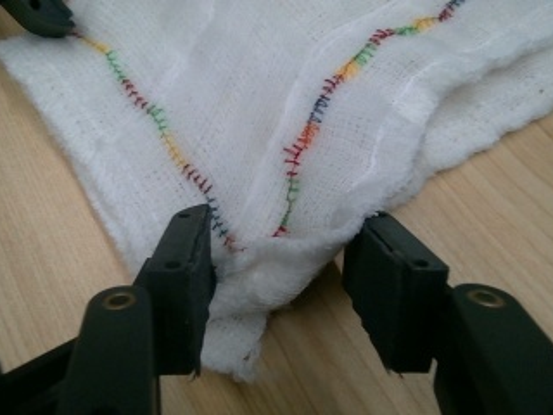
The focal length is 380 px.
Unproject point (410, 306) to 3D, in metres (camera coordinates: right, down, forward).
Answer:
(0.024, 0.018, 0.070)

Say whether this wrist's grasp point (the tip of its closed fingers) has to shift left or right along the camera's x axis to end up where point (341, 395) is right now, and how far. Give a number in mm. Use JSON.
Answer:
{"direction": "right", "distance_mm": 18}

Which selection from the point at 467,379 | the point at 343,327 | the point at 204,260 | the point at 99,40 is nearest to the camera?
the point at 467,379

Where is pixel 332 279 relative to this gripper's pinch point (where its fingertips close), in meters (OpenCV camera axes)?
(0.017, 0.015, 0.002)

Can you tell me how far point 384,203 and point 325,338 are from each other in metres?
0.04

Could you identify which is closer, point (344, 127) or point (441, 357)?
point (441, 357)

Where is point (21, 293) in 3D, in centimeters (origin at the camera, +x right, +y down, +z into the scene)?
(-7.5, 2.5, 10.4)

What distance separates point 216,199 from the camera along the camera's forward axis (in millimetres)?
100

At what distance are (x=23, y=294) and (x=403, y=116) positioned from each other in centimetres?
11.9

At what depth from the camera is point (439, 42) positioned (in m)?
0.13

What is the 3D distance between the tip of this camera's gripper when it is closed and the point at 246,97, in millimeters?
41

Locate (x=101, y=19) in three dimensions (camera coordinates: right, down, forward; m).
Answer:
(-0.067, -0.072, 0.138)

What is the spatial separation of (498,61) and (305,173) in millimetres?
77

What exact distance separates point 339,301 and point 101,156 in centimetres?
8.9

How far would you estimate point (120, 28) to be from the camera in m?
0.14

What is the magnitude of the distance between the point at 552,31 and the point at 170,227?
153mm

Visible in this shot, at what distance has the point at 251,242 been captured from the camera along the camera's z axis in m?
0.09

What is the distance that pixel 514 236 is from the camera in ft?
0.41

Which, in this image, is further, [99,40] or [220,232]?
[99,40]

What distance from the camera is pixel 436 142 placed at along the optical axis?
13.1cm

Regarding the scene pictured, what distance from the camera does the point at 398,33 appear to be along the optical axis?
0.14 meters

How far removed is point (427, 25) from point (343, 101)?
2.58 inches

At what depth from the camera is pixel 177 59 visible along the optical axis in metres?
0.12

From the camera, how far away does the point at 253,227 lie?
0.317 feet

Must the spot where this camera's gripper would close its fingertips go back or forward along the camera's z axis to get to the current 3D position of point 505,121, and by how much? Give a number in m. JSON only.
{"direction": "forward", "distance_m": 0.025}

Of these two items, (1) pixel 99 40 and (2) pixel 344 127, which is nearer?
(2) pixel 344 127

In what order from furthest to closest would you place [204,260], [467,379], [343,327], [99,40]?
[99,40] > [343,327] > [204,260] > [467,379]
